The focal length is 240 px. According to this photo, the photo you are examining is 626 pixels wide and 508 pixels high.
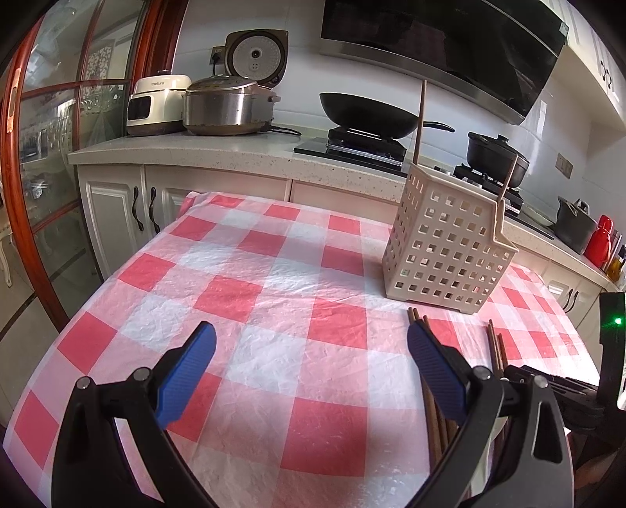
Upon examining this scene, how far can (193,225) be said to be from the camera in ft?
1.12

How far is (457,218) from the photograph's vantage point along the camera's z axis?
20.8cm

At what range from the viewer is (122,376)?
12.9 cm

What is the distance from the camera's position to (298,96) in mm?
834

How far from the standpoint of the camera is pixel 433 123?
660 millimetres

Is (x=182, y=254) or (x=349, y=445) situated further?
(x=182, y=254)

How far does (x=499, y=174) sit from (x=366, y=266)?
24.10 inches

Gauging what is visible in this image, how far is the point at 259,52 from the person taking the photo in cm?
65.5

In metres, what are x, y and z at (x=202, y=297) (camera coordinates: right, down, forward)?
(-0.110, 0.041, 0.223)

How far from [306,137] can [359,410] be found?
86.5 centimetres

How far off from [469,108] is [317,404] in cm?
117.1

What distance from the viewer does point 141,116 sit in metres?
0.56

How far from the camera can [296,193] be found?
1.514 feet

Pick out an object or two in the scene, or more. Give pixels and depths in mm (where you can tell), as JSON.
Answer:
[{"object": "speckled countertop", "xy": [250, 150], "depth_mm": 427}, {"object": "red-framed glass door", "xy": [42, 164]}]

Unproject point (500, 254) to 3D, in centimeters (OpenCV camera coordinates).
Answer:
(21.5, -0.3, 21.4)

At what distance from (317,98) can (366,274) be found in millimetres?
849

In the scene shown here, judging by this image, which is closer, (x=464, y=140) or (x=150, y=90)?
(x=150, y=90)

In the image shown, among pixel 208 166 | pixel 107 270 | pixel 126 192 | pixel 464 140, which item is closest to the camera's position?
pixel 208 166
